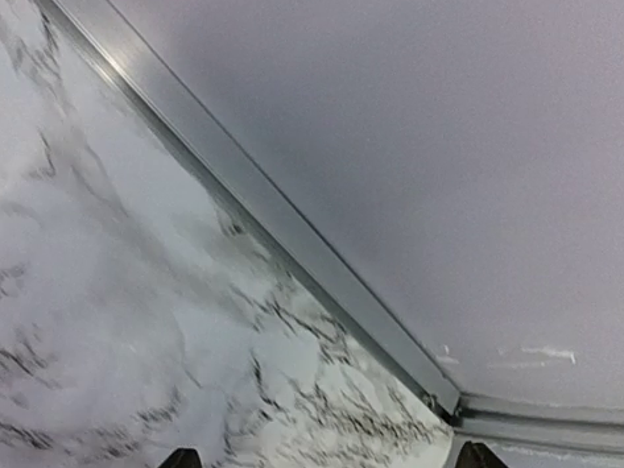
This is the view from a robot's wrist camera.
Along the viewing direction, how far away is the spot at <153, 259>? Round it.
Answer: Approximately 17 cm.
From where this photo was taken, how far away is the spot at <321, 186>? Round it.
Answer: Approximately 21 cm.
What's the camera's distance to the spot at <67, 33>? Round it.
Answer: Approximately 15 cm.
